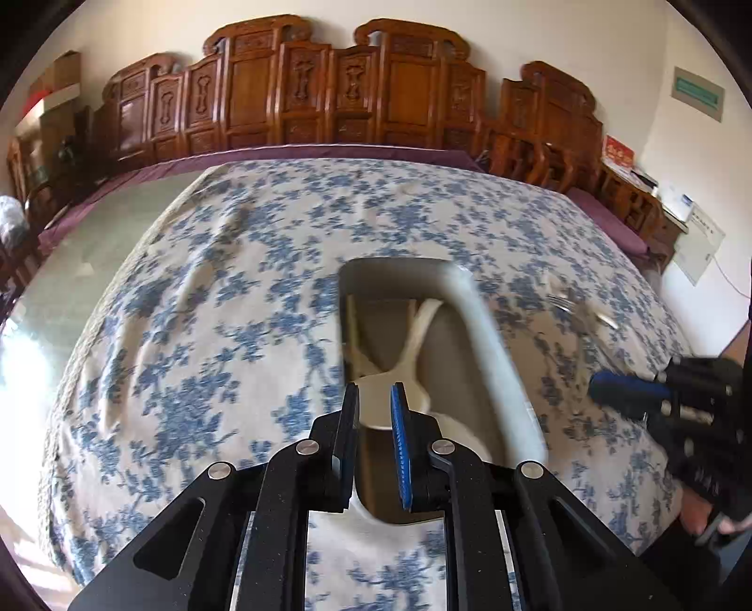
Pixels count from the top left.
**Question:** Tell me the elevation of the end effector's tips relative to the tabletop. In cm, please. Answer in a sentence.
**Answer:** The tool tip's height over the tabletop is 8.7 cm.

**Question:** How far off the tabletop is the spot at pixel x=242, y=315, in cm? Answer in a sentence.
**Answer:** Measured up from the tabletop, the spot at pixel x=242, y=315 is at 0.0 cm.

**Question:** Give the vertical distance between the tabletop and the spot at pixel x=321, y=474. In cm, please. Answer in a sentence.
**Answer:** Relative to the tabletop, the height of the spot at pixel x=321, y=474 is 12.3 cm.

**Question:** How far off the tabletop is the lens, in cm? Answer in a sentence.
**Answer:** The lens's height over the tabletop is 20.8 cm.

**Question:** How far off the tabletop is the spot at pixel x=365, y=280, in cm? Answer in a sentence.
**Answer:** Relative to the tabletop, the height of the spot at pixel x=365, y=280 is 3.1 cm.

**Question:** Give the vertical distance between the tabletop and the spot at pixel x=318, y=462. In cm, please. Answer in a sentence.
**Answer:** Measured up from the tabletop, the spot at pixel x=318, y=462 is at 12.1 cm.

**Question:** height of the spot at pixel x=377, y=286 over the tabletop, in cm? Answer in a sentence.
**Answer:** Relative to the tabletop, the height of the spot at pixel x=377, y=286 is 2.3 cm.

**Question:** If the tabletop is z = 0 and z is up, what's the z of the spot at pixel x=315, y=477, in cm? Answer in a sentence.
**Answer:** Measured up from the tabletop, the spot at pixel x=315, y=477 is at 12.3 cm.

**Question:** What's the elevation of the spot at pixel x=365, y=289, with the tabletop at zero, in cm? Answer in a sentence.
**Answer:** Relative to the tabletop, the height of the spot at pixel x=365, y=289 is 1.9 cm.

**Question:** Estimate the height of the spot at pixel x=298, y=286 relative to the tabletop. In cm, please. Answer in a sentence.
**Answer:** Relative to the tabletop, the height of the spot at pixel x=298, y=286 is 0.0 cm.

